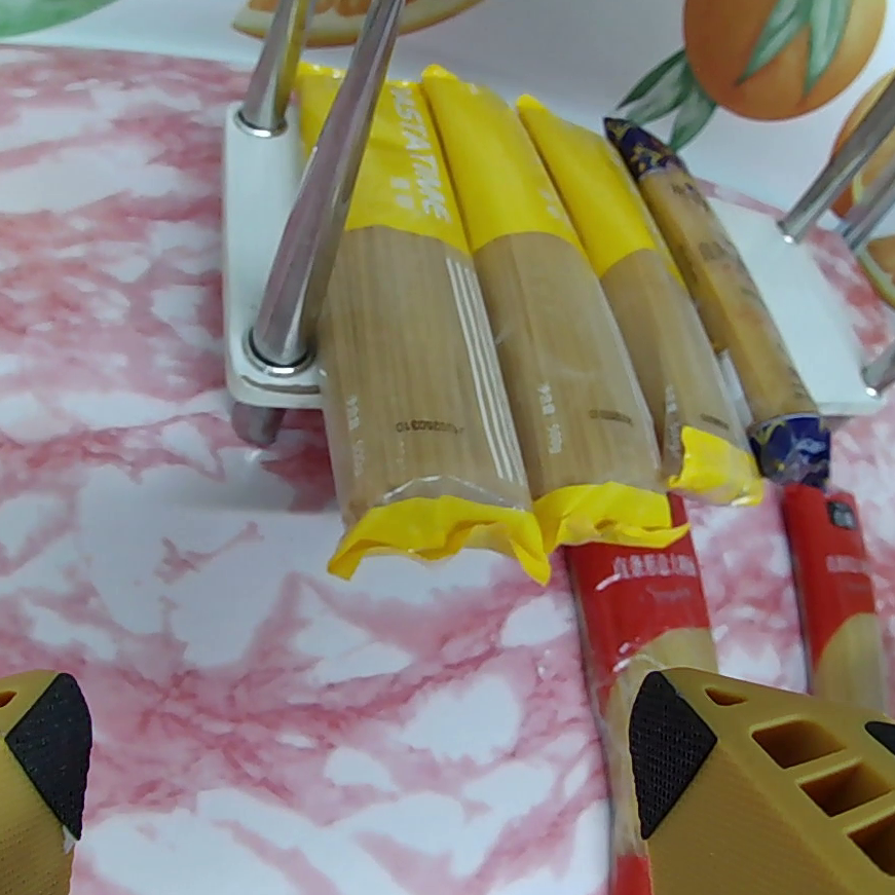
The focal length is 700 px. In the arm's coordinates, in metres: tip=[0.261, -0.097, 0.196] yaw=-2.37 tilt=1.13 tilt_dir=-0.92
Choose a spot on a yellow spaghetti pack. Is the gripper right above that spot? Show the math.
Yellow spaghetti pack: at (418, 421)
Spot straight below the gripper: (204, 771)
Error right in the image ≈ 0.057 m
Error up in the image ≈ 0.112 m
Image right, in the arm's axes = (cos(yaw), sin(yaw)) = (cos(-2.37), sin(-2.37)) = (-0.717, -0.697)
Image up, in the arm's axes = (-sin(yaw), cos(yaw)) = (0.697, -0.717)
Move = error right * image right + error up * image up = 0.057 * (-0.717, -0.697) + 0.112 * (0.697, -0.717) = (0.037, -0.120) m
Target = tip + move = (0.261, -0.097) + (0.037, -0.120) = (0.298, -0.217) m
Length of the move = sqrt(0.037^2 + (-0.120)^2) = 0.126 m
Lined up (within 0.02 m)? 0.126 >= 0.02, so no
